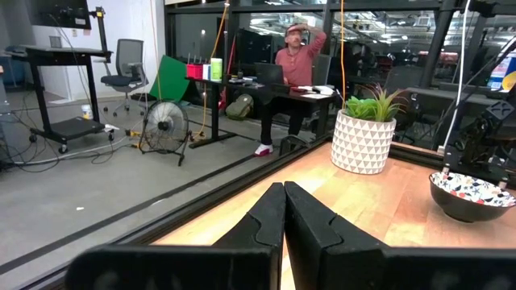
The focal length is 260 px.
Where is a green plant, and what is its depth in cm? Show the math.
Position in the image: (376, 109)
Endpoints: (348, 100), (400, 106)
Size in pixels = √((400 − 348)² + (106 − 100)²) = 52 px
True size ≈ 11.6 cm
Depth = focal length × true size / size in pixels = 260 × 11.6 / 52 = 58.0 cm
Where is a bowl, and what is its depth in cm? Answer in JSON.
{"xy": [476, 205], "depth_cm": 39.8}
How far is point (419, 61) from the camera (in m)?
2.92
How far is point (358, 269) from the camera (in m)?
0.04
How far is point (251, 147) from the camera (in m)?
3.05
